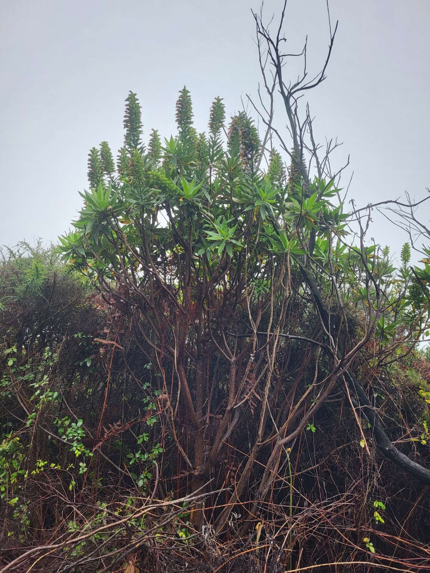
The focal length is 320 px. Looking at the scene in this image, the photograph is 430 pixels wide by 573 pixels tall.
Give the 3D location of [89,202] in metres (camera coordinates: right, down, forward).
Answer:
(-0.97, -0.65, 2.45)

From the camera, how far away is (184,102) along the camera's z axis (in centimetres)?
278

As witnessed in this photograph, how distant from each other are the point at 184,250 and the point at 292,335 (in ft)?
3.78

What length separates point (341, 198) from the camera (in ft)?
9.02

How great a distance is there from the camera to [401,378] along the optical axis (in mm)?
3020

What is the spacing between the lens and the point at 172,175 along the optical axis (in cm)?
253

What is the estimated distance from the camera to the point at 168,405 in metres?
2.49

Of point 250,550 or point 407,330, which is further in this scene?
point 407,330

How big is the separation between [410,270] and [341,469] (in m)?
1.99

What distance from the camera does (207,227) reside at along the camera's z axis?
8.24 feet

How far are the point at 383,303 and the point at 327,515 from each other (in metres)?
1.68

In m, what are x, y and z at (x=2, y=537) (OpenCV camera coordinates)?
(-1.41, 1.67, 2.11)

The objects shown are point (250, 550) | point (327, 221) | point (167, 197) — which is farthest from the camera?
point (327, 221)

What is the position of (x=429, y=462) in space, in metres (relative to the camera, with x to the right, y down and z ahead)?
(1.87, 1.53, 2.77)

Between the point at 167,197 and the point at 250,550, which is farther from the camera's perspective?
the point at 167,197

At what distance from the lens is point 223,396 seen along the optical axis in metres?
2.99

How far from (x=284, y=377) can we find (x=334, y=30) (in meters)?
2.92

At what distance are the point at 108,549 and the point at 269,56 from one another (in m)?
4.06

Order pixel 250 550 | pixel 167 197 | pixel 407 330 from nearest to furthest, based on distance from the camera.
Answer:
1. pixel 250 550
2. pixel 167 197
3. pixel 407 330

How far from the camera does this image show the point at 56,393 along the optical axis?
116 inches

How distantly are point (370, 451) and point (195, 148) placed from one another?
2.90 meters

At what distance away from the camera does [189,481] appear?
260cm

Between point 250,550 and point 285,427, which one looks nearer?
point 250,550
